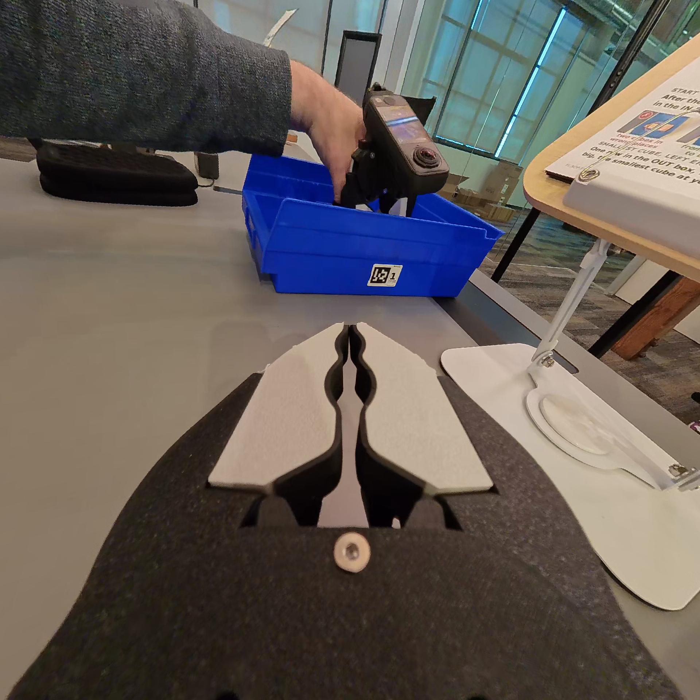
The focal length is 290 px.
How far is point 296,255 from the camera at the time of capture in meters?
0.30

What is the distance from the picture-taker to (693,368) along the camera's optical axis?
2.25 metres

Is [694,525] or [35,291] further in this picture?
[35,291]

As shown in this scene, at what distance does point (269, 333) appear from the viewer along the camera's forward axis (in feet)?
0.90

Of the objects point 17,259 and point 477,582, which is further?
point 17,259

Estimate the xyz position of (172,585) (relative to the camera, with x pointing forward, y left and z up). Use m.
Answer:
(0.045, 0.027, -0.036)

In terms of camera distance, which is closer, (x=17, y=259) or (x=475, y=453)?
(x=475, y=453)

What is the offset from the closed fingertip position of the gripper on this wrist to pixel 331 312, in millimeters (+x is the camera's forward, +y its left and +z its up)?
(183, 21, 31)

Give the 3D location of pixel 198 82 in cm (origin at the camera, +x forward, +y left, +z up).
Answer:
(25.8, 13.3, 23.5)

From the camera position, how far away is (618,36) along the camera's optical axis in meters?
4.25

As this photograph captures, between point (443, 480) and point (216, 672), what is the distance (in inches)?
1.89

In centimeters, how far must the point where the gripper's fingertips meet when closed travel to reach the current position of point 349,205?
25.5

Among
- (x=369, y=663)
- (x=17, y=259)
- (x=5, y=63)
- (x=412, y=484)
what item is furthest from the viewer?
(x=17, y=259)

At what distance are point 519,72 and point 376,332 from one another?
22.817 feet

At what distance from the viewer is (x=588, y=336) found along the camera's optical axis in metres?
2.23

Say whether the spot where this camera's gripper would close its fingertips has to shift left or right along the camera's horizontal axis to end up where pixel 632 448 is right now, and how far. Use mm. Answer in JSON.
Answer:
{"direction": "right", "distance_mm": 247}

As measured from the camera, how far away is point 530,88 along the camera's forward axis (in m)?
4.86

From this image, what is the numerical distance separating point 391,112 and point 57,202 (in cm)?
41.8

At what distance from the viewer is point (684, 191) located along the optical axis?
17.8 centimetres

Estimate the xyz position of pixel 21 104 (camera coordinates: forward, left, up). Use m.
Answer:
(0.223, 0.250, 0.187)

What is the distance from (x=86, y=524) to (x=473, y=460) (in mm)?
176

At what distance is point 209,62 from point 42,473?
333 mm

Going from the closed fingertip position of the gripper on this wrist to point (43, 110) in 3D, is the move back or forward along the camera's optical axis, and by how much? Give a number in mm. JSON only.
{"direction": "forward", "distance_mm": 89}

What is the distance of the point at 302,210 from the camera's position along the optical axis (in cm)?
26.6

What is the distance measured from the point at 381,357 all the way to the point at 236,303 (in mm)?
238

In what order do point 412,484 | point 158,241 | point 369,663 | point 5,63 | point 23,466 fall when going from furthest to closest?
point 158,241 → point 5,63 → point 23,466 → point 412,484 → point 369,663

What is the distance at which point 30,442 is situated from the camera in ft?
0.52
